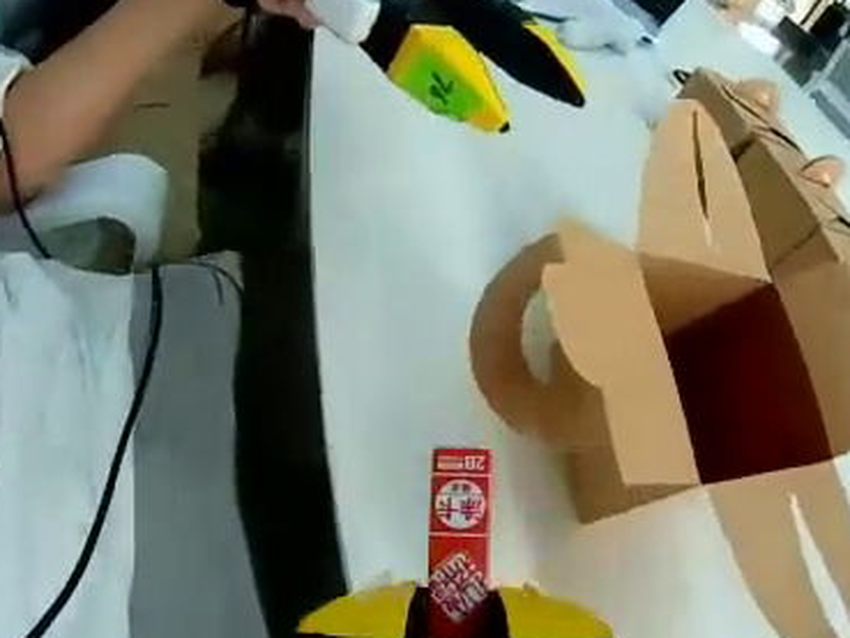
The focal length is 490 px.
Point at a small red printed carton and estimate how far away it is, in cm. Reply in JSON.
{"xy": [459, 528], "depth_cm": 11.6}
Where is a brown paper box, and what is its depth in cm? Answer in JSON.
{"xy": [726, 358], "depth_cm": 22.9}
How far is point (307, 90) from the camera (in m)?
0.31
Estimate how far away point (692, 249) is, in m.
0.20
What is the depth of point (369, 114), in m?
0.30
